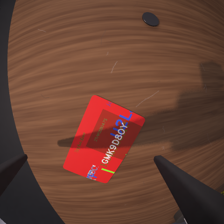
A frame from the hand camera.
To grab the coin @ x=150, y=19, do I steer left or right?

Right.

Robot, how far are your fingertips from the card @ x=102, y=139? [centimetres] No need to be exact.

Roughly 3 centimetres.

Along the gripper's axis, how far is the coin @ x=150, y=19 ahead of the jaws? [centimetres] No need to be exact.

Roughly 2 centimetres.

